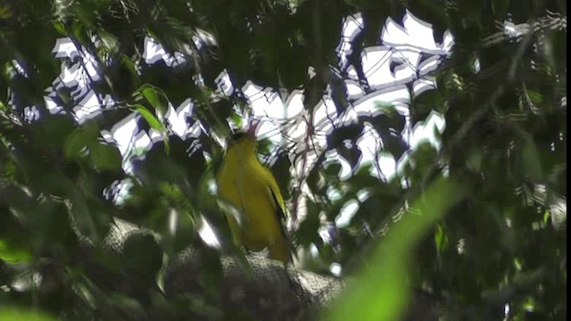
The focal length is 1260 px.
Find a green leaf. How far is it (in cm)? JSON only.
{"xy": [155, 99], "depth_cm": 192.6}
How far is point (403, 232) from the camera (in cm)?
129.3
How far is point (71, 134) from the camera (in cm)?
182.1
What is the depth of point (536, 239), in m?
2.235
